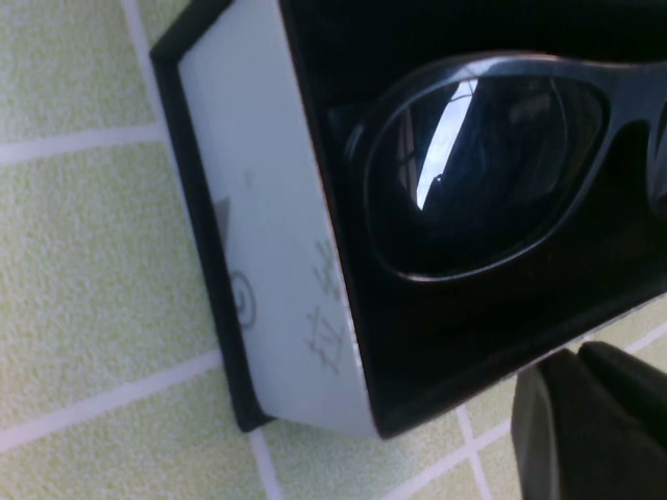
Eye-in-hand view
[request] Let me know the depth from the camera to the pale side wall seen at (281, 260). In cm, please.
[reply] 10 cm
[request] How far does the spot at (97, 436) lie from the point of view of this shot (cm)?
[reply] 10 cm
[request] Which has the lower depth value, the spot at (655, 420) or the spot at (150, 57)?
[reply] the spot at (655, 420)
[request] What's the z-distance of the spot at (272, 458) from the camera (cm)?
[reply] 12 cm
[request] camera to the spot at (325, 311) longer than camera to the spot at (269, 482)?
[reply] nope
